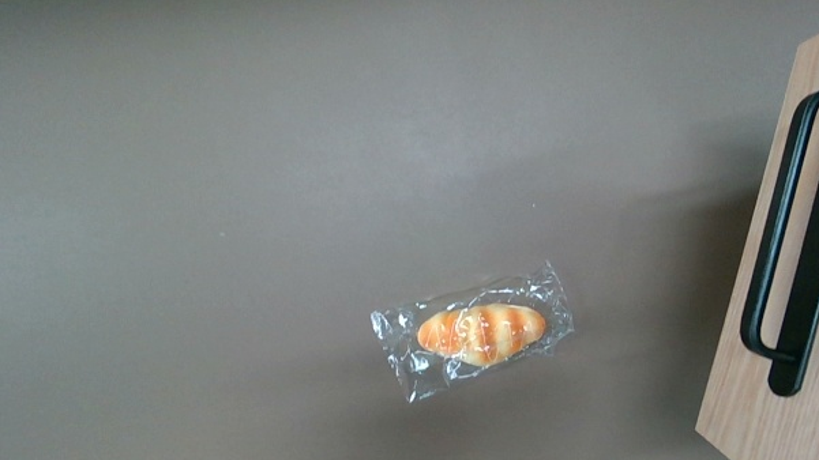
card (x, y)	Not in this picture.
